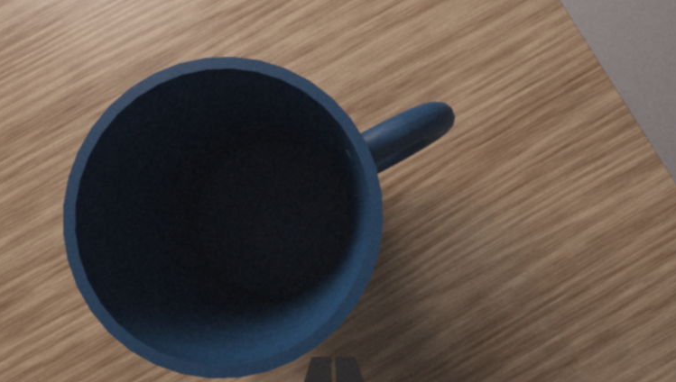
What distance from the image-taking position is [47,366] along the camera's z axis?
0.600ft

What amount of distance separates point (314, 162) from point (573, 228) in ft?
0.41

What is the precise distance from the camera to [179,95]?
108 millimetres

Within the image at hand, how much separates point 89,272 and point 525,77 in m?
0.20

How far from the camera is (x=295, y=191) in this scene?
188 millimetres

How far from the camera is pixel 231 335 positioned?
0.385ft

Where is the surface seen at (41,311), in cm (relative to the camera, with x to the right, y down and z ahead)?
(-14.2, 5.7, 18.5)

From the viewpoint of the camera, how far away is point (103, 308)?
0.09 metres

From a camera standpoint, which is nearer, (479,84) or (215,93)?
(215,93)

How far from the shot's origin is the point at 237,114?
0.458 ft

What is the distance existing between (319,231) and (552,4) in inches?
6.25

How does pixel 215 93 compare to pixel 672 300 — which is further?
pixel 672 300

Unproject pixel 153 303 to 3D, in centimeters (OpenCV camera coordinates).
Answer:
(-5.4, 3.3, 11.4)

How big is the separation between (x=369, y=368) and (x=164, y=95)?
0.15 meters

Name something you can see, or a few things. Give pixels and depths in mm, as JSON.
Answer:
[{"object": "mug", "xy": [230, 213], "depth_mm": 186}]

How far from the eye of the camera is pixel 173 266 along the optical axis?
0.472 feet

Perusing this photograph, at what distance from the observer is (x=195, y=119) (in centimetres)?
12.9
